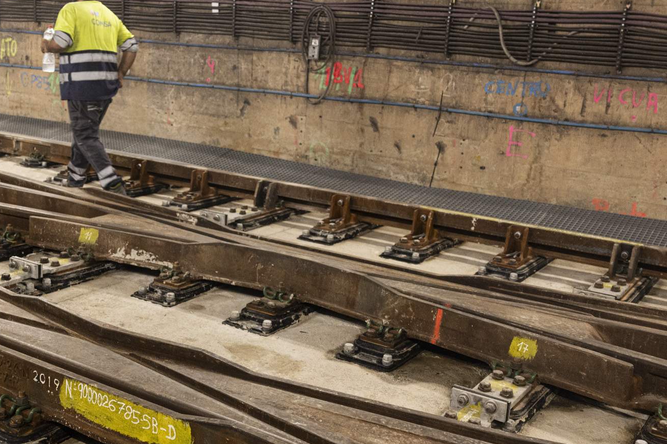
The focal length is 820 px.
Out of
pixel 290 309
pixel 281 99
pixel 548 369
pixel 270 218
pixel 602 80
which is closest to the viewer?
pixel 548 369

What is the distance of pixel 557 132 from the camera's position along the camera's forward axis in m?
9.10

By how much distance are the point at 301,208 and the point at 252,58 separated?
11.8 ft

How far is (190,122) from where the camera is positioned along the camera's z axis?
11.5 metres

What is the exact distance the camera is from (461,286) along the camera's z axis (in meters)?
5.41

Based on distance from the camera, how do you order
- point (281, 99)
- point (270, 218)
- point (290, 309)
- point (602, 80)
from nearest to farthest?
point (290, 309)
point (270, 218)
point (602, 80)
point (281, 99)

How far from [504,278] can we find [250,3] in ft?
19.6

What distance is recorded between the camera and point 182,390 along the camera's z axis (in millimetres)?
3168

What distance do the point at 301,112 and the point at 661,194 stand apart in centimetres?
427

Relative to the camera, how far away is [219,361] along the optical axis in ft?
12.3

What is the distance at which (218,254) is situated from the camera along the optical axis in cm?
543

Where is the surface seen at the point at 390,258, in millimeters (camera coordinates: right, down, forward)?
(435, 283, 6529)

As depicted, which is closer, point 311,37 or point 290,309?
point 290,309

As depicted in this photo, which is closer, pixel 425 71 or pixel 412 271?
pixel 412 271

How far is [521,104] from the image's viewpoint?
923cm

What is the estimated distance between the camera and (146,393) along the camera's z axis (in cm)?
297

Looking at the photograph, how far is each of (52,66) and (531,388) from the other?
17.0 feet

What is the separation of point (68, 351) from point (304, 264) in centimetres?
205

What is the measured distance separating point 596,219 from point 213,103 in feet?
17.1

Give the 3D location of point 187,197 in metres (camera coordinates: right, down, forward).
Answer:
(-1.41, -0.23, 7.77)

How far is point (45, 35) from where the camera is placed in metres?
7.11

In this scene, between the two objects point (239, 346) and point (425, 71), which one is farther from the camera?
point (425, 71)

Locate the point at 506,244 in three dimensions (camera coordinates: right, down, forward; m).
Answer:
(1.34, 0.18, 6.64)
